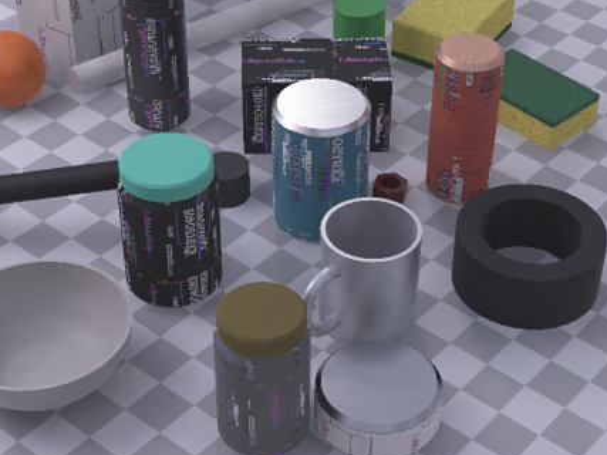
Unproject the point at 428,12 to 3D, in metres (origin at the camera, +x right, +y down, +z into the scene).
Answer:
(0.116, -0.200, 1.261)

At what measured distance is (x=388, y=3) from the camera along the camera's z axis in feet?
4.379

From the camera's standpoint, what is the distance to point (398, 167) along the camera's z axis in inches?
44.93

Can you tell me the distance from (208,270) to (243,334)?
17.0 centimetres

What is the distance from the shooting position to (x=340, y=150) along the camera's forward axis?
1004 mm

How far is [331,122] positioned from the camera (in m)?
0.999

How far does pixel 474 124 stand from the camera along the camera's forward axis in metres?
1.048

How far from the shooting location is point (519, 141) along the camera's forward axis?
117.1 centimetres

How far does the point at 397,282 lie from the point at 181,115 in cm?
31.9

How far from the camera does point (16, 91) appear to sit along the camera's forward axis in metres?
1.169

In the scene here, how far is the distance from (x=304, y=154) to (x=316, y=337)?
0.463 feet

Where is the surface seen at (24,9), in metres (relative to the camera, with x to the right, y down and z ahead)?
(-0.246, -0.193, 1.223)

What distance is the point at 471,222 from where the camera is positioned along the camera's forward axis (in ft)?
3.310

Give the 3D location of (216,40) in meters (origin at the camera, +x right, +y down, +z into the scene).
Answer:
(-0.081, -0.174, 1.278)

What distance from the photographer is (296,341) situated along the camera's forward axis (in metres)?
0.840
